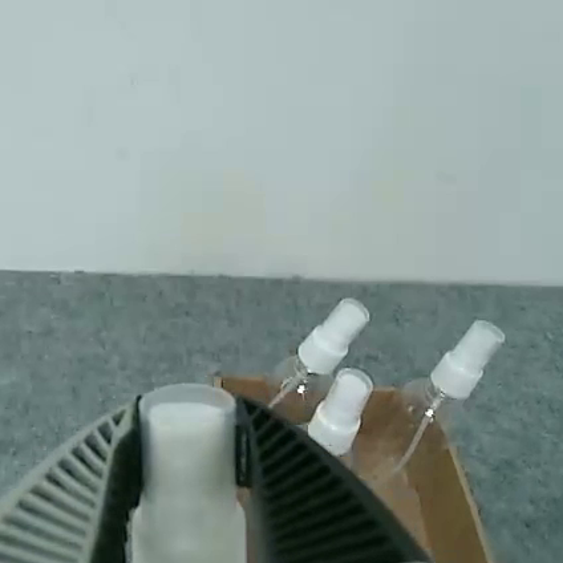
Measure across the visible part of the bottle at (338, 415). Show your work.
True size ≈ 2.2 cm
Endpoints: (316, 410), (358, 420)
Size in pixels = √((358 − 316)² + (420 − 410)²) = 43 px
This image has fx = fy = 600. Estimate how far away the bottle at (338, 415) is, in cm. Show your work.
Distance from the camera = focal length × true size / size in pixels = 600 × 2.2 / 43 = 30.7 cm
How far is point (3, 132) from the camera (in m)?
0.434
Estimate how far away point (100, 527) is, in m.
0.090
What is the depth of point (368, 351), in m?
0.497
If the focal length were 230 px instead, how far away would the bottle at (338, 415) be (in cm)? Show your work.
Distance from the camera = focal length × true size / size in pixels = 230 × 2.2 / 43 = 11.8 cm
